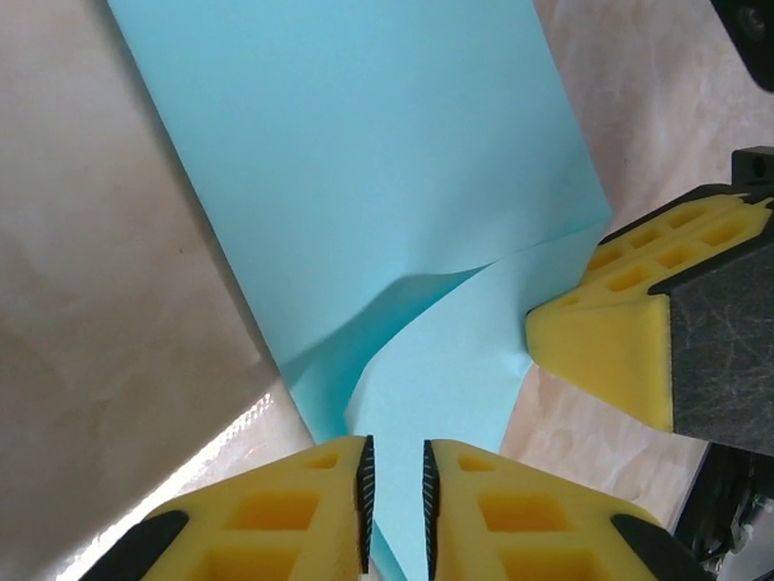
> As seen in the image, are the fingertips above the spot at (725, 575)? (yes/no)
Yes.
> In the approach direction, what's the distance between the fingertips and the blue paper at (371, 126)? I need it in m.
The along-axis distance from the fingertips to the blue paper at (371, 126) works out to 0.053 m.
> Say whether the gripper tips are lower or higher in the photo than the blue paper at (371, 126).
In the photo, the gripper tips appear lower than the blue paper at (371, 126).
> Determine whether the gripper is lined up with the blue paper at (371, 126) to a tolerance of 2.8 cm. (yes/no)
No
